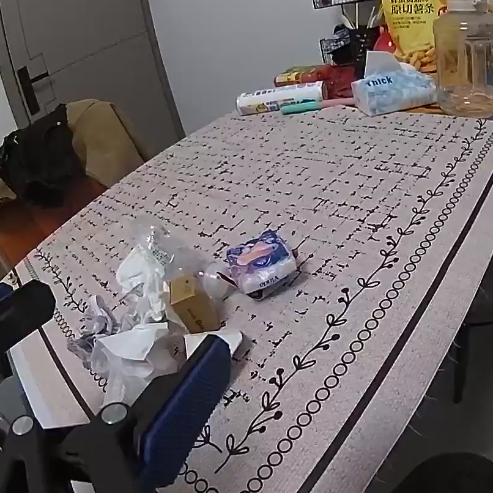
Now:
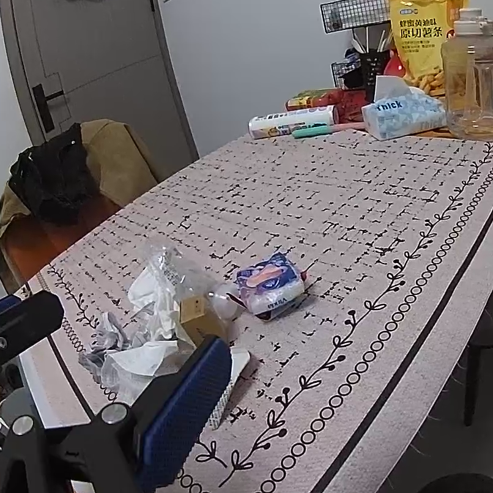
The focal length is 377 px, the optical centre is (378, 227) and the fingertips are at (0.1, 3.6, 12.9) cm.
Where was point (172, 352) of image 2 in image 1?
[163, 335]
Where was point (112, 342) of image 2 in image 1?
[101, 326]
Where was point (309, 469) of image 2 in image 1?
[306, 452]
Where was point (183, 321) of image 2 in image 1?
[173, 302]
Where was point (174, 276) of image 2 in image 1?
[162, 255]
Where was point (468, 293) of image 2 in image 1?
[463, 270]
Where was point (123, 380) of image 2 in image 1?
[113, 365]
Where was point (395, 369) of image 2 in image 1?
[390, 348]
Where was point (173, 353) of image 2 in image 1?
[163, 335]
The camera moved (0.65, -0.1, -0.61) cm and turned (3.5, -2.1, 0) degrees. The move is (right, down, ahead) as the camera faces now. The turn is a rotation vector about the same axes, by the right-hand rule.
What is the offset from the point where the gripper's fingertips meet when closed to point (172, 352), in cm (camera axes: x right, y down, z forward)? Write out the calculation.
In image 1: (163, 335)
Lens distortion: too large to triangulate
Depth by eye: about 25.1 cm
Right of the camera: about -16.0 cm
Down from the camera: about 9.7 cm
From the fingertips = (right, down, depth) - fingertips = (-16.0, 9.7, 25.1) - (0.1, 3.6, 12.9) = (-16.1, 6.1, 12.2) cm
Between the fingers? no
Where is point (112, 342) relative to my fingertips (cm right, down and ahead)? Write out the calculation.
In image 1: (101, 326)
Lens distortion: too large to triangulate
Depth by eye: about 25.4 cm
Right of the camera: about -22.9 cm
Down from the camera: about 9.9 cm
From the fingertips = (right, down, depth) - fingertips = (-22.9, 9.9, 25.4) - (0.1, 3.6, 12.9) = (-23.0, 6.3, 12.5) cm
Between the fingers? no
